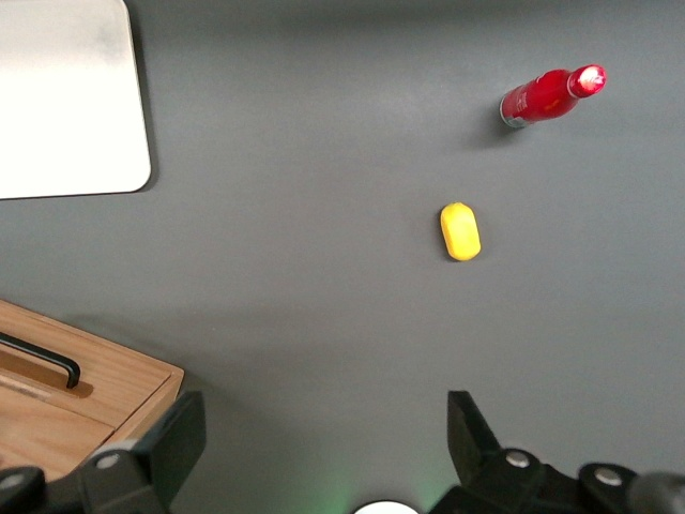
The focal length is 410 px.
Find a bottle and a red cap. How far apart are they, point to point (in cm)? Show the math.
Bottle: pixel (548, 96), depth ≈ 44.1 cm
Red cap: pixel (589, 79), depth ≈ 38.8 cm
Gap across the image ≈ 1.4 cm
Depth gap = 44.1 - 38.8 = 5.3 cm
Total distance = √(gap across the image² + depth gap²) = √(1.4² + 5.3²) = 5.5 cm
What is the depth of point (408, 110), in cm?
57.0
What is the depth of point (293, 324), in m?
0.63
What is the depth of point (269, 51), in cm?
55.7
